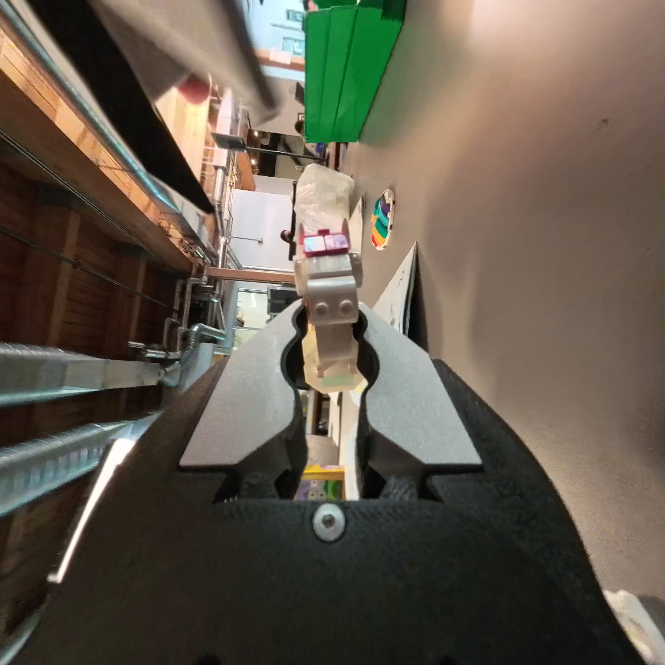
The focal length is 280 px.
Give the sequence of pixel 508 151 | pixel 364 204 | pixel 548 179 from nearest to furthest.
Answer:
pixel 548 179
pixel 508 151
pixel 364 204

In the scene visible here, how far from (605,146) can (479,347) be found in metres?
0.082

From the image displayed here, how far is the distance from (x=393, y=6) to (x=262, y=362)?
403 millimetres

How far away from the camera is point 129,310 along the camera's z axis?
3832 mm

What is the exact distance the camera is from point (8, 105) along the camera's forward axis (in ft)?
6.135

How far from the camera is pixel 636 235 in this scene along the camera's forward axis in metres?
0.074

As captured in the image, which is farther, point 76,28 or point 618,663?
point 76,28

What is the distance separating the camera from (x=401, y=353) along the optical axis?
98mm

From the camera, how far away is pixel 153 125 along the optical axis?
0.098 meters

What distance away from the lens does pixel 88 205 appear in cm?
293.8

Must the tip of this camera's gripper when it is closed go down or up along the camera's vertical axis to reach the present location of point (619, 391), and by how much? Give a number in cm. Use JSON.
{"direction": "down", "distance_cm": 3.1}

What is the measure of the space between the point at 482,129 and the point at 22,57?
429.2 cm

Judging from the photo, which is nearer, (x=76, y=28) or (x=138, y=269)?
(x=76, y=28)

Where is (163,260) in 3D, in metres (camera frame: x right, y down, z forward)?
(-2.668, -1.130, 4.408)

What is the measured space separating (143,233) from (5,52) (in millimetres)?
1682

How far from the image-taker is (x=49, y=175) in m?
2.515

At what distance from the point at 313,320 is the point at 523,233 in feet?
0.303

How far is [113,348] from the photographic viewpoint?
3695 mm

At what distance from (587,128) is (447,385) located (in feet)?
0.307

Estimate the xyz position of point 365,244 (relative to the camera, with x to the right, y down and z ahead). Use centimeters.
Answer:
(4.9, -13.1, 41.2)

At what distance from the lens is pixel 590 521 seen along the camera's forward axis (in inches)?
3.16

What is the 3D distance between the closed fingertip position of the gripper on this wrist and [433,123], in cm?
16.7

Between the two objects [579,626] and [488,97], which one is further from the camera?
[488,97]

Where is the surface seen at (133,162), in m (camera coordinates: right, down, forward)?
(-2.071, -1.765, 2.905)

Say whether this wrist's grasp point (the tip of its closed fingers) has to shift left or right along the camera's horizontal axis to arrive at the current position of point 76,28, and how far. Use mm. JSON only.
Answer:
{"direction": "left", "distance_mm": 76}

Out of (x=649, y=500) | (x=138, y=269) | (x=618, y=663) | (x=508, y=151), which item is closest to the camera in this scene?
(x=618, y=663)

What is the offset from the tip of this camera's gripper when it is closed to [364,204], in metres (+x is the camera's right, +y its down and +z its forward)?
(0.050, -0.183, 0.278)
